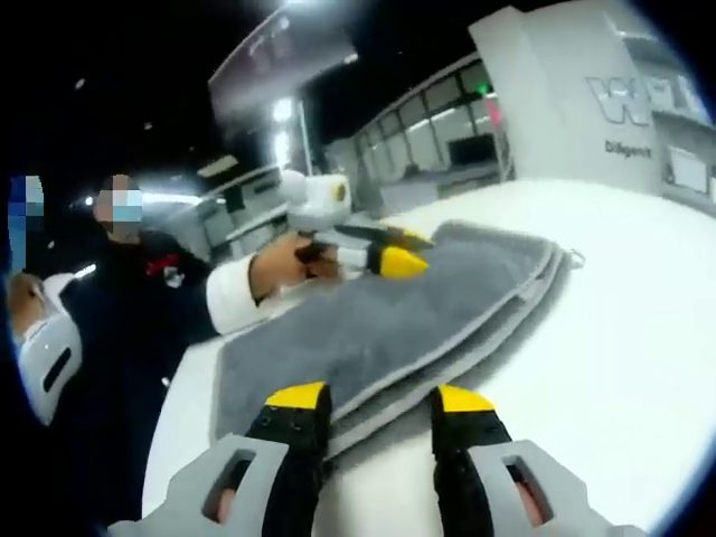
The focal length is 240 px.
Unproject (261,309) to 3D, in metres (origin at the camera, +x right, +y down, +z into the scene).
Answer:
(-0.165, 0.045, 0.325)

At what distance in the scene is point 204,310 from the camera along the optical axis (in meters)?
0.291

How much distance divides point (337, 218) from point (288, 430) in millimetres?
262

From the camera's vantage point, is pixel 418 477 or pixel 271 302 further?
pixel 271 302

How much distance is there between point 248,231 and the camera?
50.9 centimetres

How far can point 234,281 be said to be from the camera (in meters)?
0.303

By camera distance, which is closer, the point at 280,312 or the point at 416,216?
the point at 280,312

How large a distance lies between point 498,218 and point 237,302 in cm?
48.4

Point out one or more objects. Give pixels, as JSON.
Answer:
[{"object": "towel", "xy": [380, 324]}]

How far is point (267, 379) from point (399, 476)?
4.63 inches

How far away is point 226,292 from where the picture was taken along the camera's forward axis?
29.7 cm

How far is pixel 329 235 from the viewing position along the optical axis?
28.0cm

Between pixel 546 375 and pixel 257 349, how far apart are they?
240 mm

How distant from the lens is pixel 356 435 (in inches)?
3.85

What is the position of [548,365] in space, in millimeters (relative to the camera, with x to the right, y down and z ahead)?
(115, 56, 117)

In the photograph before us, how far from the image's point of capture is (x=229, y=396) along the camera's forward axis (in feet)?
0.492

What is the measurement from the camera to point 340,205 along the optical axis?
11.48 inches

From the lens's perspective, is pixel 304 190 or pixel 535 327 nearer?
pixel 535 327
